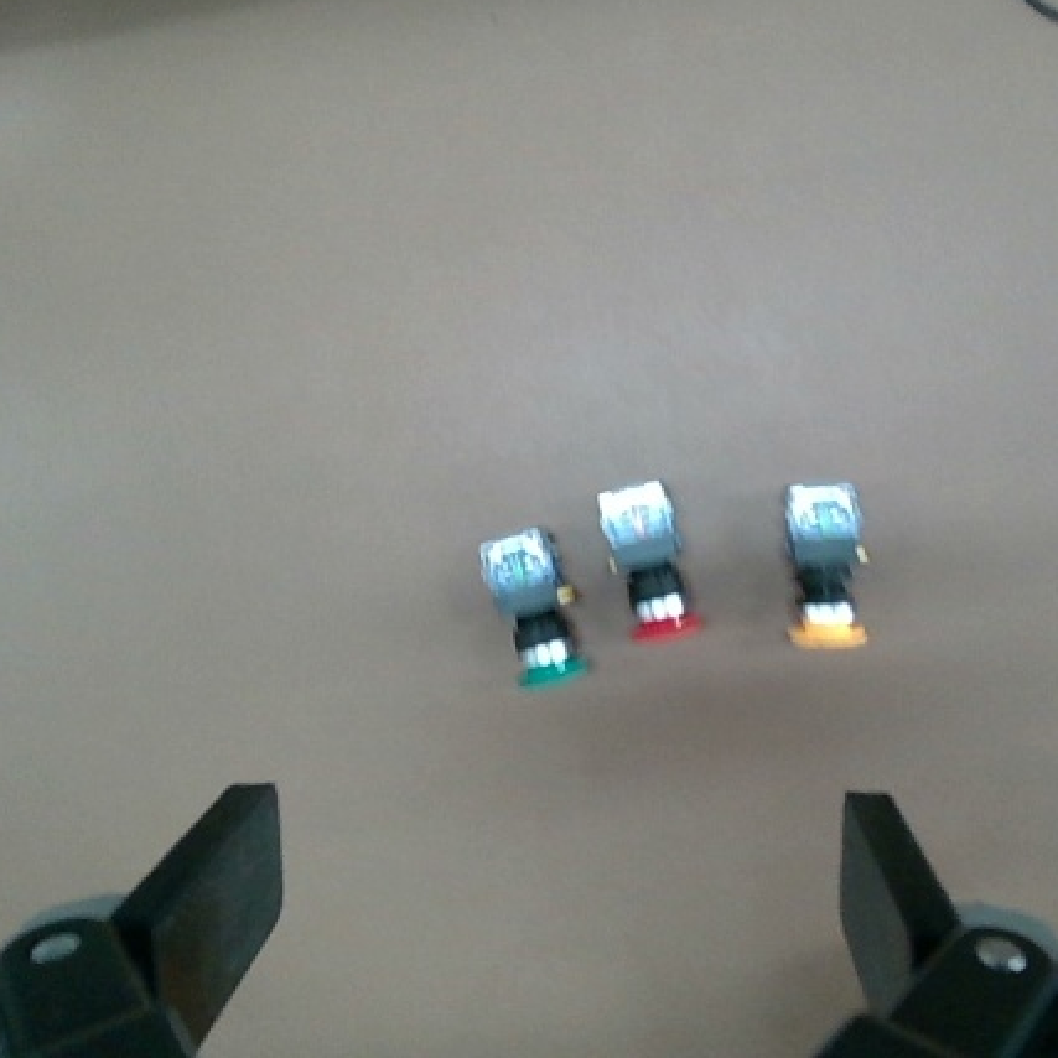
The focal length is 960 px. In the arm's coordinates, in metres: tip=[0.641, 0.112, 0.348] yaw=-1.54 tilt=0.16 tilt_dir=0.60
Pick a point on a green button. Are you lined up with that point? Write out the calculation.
Green button: pixel (533, 598)
Going straight down, the gripper lands at: (661, 594)
Offset right in the picture ≈ -0.065 m
Offset up in the picture ≈ -0.001 m
Picture right, in the arm's axes = (cos(yaw), sin(yaw)) = (cos(-1.54), sin(-1.54)) = (0.031, -1.000)
Picture up, in the arm's axes = (-sin(yaw), cos(yaw)) = (1.000, 0.031)
Move = offset right × picture right + offset up × picture up = -0.065 × (0.031, -1.000) + (-0.001) × (1.000, 0.031) = (-0.003, 0.065) m
Goal = tip + move = (0.641, 0.112) + (-0.003, 0.065) = (0.638, 0.177) m
Distance to move = √((-0.003)² + 0.065²) = 0.065 m
Lined up (within 0.02 m)? 0.065 ≥ 0.02, so no
